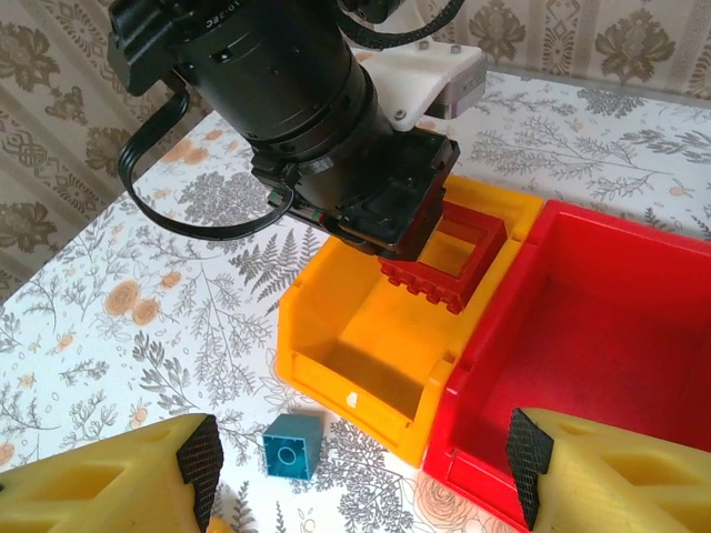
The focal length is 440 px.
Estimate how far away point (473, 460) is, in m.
0.23
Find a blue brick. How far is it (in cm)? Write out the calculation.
Position in the image: (292, 446)
Edges: (263, 446), (320, 446)
Size in the image = 320 - 263 = 57 px
Physical size ≈ 3.8 cm
Depth = focal length · physical size / size in the image = 440 · 3.8 / 57 = 29.3 cm
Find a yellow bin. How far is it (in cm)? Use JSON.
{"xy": [306, 319], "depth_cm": 30.2}
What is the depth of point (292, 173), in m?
0.18
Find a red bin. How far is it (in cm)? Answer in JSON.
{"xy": [622, 328], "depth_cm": 29.2}
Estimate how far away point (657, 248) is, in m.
0.25
